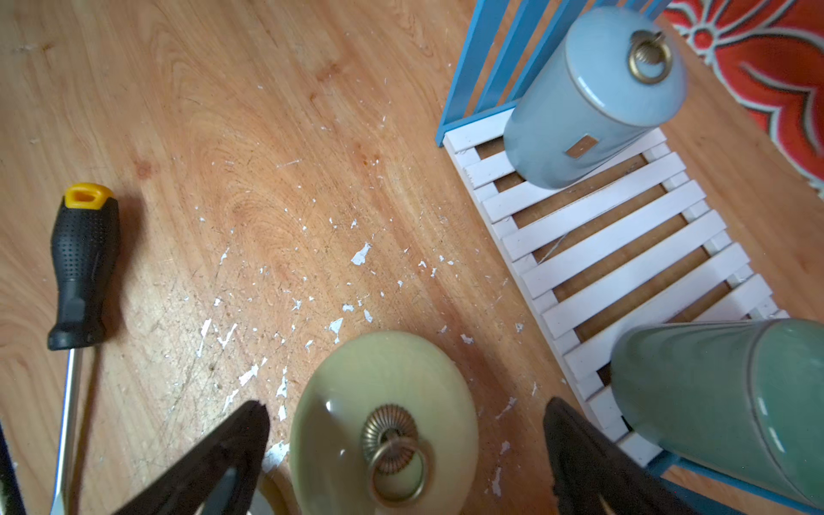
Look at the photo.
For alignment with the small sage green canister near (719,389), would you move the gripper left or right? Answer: right
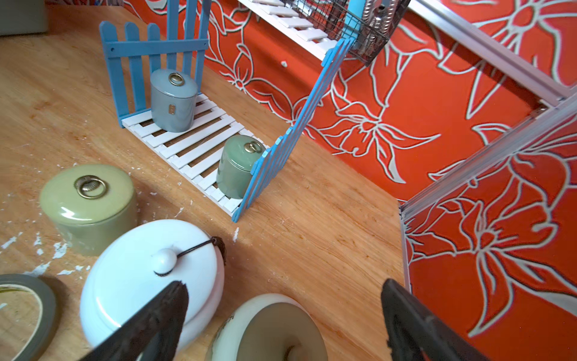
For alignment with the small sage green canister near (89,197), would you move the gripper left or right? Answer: left
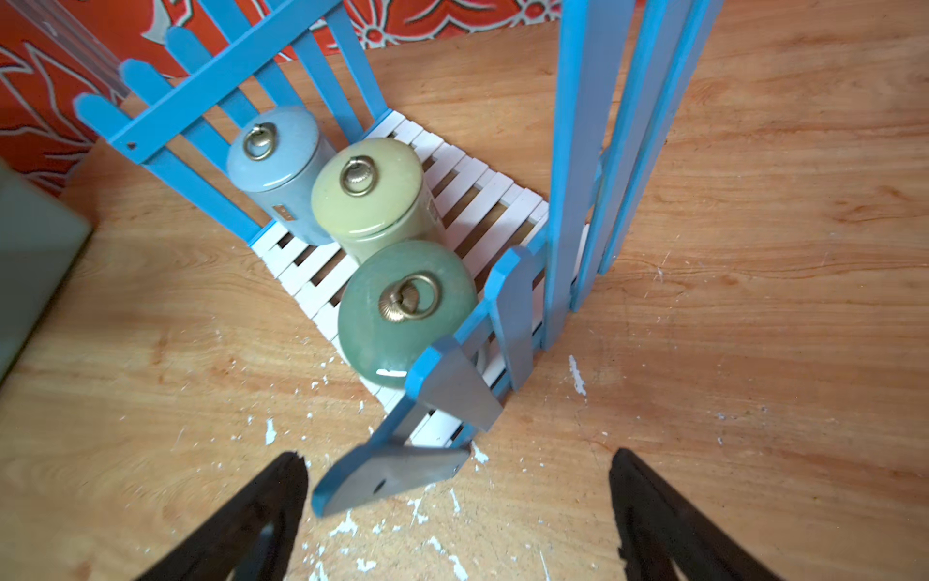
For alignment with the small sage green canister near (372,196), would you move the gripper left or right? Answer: left
